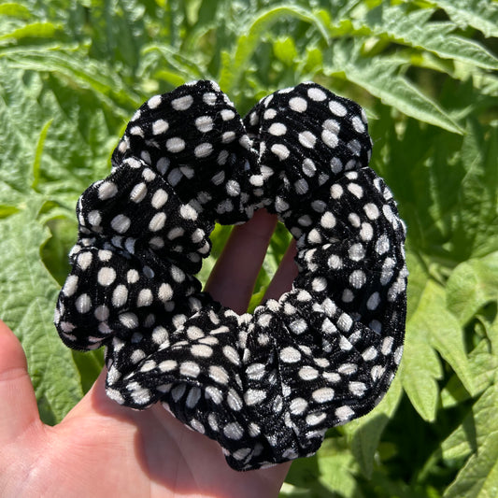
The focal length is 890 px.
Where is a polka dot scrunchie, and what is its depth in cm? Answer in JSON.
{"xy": [170, 241], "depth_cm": 32.2}
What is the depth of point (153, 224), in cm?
31.4
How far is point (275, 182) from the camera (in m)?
0.34
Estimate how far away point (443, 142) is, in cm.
39.7
